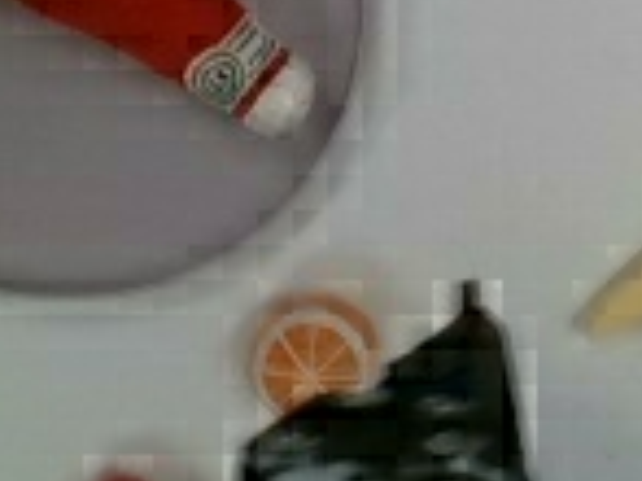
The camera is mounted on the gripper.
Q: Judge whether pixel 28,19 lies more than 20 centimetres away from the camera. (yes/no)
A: yes
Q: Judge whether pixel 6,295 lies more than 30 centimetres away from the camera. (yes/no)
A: yes
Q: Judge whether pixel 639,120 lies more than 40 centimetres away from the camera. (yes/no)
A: yes
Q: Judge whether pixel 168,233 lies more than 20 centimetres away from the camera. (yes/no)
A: yes
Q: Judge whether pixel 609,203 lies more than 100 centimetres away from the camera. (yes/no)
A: no
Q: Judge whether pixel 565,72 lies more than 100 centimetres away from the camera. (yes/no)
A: no
